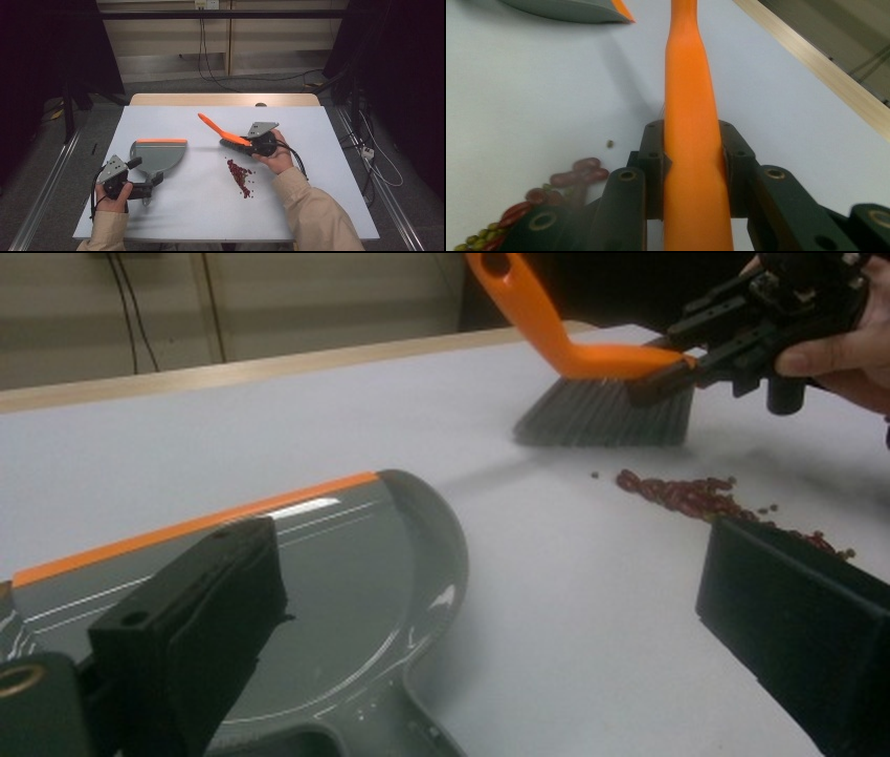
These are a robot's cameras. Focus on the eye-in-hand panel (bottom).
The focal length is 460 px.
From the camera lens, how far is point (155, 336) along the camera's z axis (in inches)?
47.82

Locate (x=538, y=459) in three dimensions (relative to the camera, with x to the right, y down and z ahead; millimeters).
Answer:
(67, -33, 328)

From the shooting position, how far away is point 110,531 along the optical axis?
0.228 meters

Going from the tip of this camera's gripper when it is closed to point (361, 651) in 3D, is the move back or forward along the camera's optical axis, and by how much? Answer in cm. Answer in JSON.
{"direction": "forward", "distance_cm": 7.5}

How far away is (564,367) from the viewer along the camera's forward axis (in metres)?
0.291

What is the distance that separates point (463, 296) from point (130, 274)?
39.06 inches

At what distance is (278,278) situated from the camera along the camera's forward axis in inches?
52.99

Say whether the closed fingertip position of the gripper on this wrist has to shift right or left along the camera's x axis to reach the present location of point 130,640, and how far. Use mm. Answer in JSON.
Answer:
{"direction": "left", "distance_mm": 50}

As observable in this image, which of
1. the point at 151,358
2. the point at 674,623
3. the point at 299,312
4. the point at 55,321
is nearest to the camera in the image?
the point at 674,623

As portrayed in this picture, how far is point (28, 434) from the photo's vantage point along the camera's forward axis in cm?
28.7

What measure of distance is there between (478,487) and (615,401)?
18.3 cm

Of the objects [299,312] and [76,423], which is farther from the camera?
[299,312]

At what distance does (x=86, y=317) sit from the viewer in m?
1.097

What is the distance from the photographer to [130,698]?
60 mm

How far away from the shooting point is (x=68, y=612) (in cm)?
18.3

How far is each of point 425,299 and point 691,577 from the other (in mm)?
1602

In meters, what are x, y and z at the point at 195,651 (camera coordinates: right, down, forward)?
(-0.036, 0.021, 0.065)

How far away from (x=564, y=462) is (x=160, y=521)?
0.255 meters

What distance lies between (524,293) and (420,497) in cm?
12.6

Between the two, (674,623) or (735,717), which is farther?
(674,623)

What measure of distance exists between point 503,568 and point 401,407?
190 mm

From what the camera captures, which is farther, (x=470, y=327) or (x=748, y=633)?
(x=470, y=327)

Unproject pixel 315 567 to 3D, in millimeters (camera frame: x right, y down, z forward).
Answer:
(-63, 30, 221)

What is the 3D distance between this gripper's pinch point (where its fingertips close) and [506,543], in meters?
0.140

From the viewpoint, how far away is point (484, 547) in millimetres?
247

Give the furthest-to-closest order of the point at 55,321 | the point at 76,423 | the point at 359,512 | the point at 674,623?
the point at 55,321
the point at 76,423
the point at 359,512
the point at 674,623

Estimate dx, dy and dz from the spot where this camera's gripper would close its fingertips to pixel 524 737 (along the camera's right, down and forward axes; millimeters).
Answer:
(19, 78, 53)
